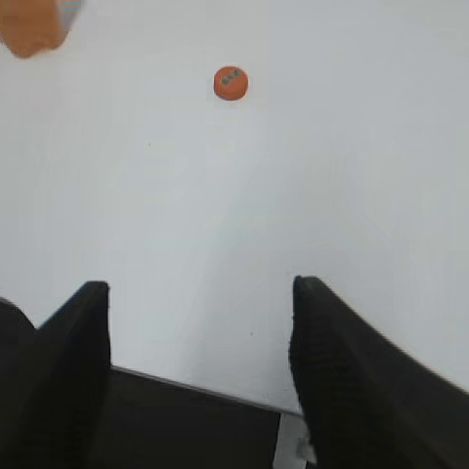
[request] I want to know the distance between the gripper fingertips and the bottle. (in mm) Just the number.
[reply] 361
